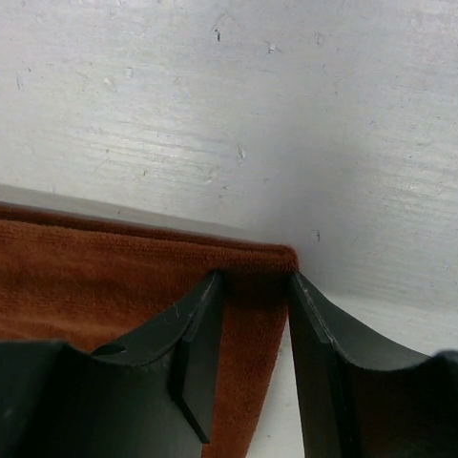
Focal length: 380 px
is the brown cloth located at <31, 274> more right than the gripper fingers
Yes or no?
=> no
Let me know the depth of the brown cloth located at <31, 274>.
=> 15.8 cm
